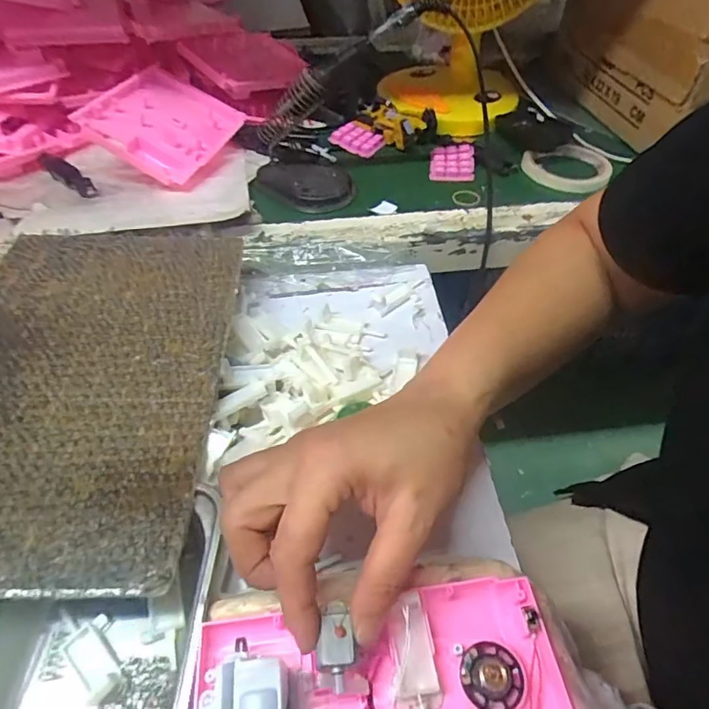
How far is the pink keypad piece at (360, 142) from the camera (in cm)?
62.9
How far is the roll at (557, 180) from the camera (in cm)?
59.2
